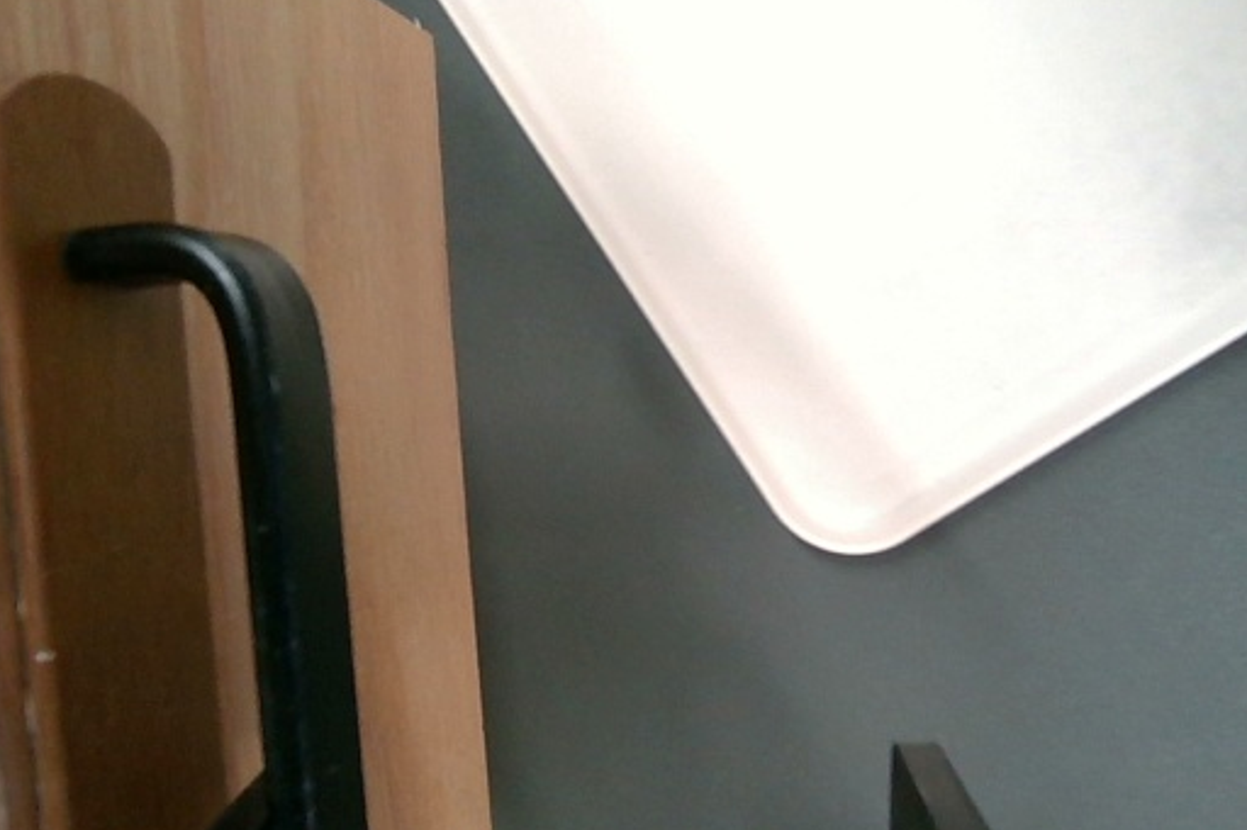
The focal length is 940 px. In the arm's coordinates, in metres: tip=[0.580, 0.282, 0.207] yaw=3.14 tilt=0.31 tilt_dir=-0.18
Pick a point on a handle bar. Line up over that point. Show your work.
Handle bar: at (300, 585)
Going straight down, the gripper lands at: (814, 530)
Gap right in the image ≈ -0.025 m
Gap up in the image ≈ 0.037 m (measured parallel to the ground, though from here the point appears below the landing spot)
Image right, in the arm's axes = (cos(yaw), sin(yaw)) = (cos(3.14), sin(3.14)) = (-1.000, 0.002)
Image up, in the arm's axes = (-sin(yaw), cos(yaw)) = (-0.002, -1.000)
Move = gap right · image right + gap up · image up = -0.025 · (-1.000, 0.002) + 0.037 · (-0.002, -1.000) = (0.025, -0.037) m
New position = tip + move = (0.580, 0.282) + (0.025, -0.037) = (0.605, 0.245) m
Length of the move = √(0.025² + (-0.037)²) = 0.045 m
Lined up to begin with (within 0.02 m)? 0.045 ≥ 0.02, so no
